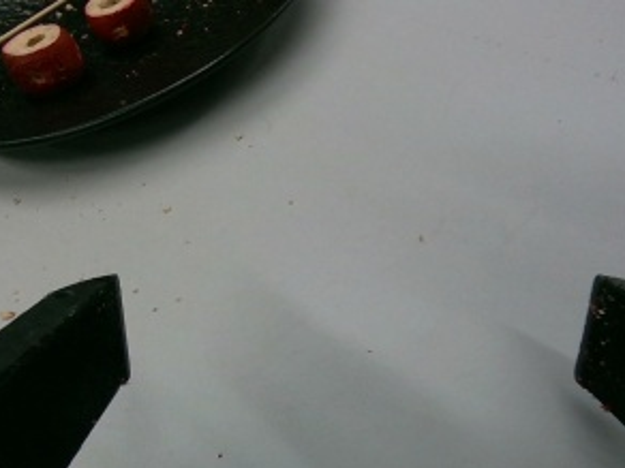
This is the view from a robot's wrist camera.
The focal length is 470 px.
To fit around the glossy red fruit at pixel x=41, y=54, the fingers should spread 3.1 cm.
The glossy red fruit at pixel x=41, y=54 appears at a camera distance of 18.9 cm.
